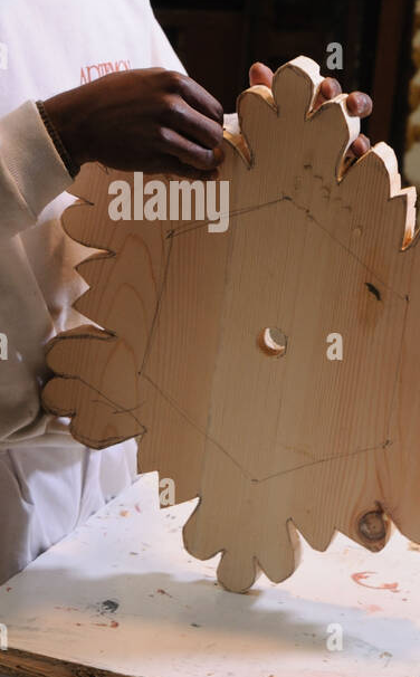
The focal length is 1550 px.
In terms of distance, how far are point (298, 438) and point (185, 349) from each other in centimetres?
14

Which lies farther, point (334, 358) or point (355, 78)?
point (355, 78)

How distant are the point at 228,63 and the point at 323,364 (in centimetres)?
392

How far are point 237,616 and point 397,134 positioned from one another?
173 inches

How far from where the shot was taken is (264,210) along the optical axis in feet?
4.89

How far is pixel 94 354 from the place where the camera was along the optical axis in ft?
5.03

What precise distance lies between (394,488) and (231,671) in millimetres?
242

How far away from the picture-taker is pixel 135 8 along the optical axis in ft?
5.62

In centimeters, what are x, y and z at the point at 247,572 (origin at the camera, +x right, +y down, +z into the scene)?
(4, 23, 154)

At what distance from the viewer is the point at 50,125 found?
1287mm

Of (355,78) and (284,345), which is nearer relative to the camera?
(284,345)

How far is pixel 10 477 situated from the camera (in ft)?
5.23

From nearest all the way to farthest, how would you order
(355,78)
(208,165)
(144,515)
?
(208,165) → (144,515) → (355,78)

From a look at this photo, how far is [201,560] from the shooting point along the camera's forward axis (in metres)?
1.59

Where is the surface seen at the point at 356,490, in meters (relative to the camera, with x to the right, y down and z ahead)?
(0.14, 0.15, 1.51)

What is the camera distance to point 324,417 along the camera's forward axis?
1.52 meters

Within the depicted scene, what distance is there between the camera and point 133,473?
1.80 meters

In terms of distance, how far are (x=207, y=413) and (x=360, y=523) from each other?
0.61 ft

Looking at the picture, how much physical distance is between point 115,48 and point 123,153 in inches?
14.2

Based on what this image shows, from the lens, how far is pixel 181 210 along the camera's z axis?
1.52 metres

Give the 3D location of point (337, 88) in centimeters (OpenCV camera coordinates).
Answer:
(13, -25, 151)

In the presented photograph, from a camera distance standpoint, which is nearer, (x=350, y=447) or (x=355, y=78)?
(x=350, y=447)

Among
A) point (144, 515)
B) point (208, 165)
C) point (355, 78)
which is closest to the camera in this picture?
point (208, 165)
